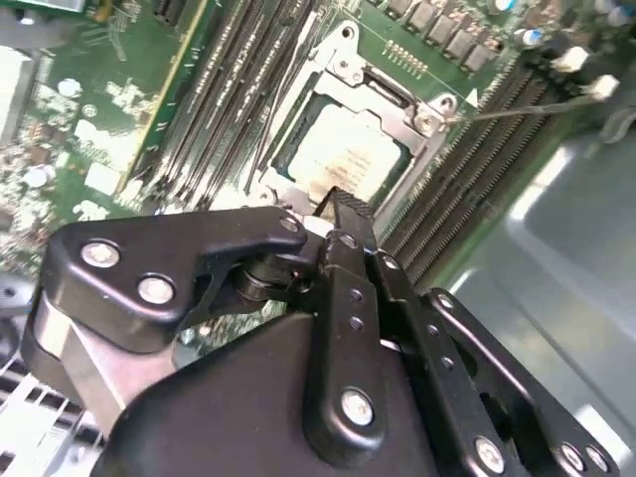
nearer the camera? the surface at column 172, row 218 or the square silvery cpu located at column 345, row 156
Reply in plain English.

The surface at column 172, row 218, I think.

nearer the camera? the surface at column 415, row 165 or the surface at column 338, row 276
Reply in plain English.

The surface at column 338, row 276, I think.

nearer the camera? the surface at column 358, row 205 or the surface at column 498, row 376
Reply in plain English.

The surface at column 498, row 376, I think.

